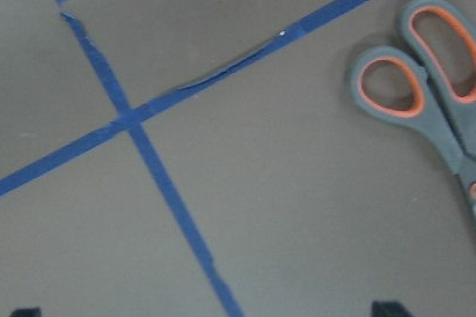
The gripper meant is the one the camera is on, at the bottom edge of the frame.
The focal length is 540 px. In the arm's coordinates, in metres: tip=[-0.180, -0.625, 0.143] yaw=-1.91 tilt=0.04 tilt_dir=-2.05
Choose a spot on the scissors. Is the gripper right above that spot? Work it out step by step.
Scissors: at (447, 117)
Where the gripper would land: (172, 181)
Error right in the picture ≈ 0.169 m
Error up in the picture ≈ 0.039 m
Picture right, in the arm's axes = (cos(yaw), sin(yaw)) = (cos(-1.91), sin(-1.91)) = (-0.333, -0.943)
Picture up, in the arm's axes = (-sin(yaw), cos(yaw)) = (0.943, -0.333)
Move = error right × picture right + error up × picture up = 0.169 × (-0.333, -0.943) + 0.039 × (0.943, -0.333) = (-0.020, -0.172) m
Goal = tip + move = (-0.180, -0.625) + (-0.020, -0.172) = (-0.200, -0.797) m
Length of the move = √((-0.020)² + (-0.172)²) = 0.173 m
Lined up (within 0.02 m)? 0.173 ≥ 0.02, so no
